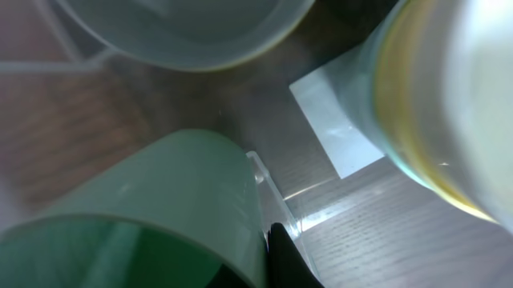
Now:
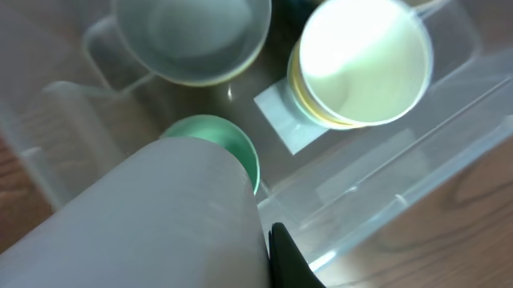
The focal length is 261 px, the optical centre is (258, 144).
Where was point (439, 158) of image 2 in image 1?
out of view
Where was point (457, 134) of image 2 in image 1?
out of view
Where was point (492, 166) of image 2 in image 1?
out of view
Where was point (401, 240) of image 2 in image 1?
out of view
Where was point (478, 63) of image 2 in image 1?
out of view
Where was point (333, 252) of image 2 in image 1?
out of view
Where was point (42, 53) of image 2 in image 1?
out of view
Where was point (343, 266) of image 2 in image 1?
out of view
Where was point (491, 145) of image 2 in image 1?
out of view
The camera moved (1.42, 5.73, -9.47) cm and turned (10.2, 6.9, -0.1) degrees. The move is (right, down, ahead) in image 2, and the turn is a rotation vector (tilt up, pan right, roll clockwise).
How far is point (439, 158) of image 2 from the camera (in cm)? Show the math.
Match in image 1: out of view, so can't triangulate
Depth: about 28.2 cm
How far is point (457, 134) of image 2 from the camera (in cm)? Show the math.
Match in image 1: out of view, so can't triangulate
Depth: about 28.3 cm
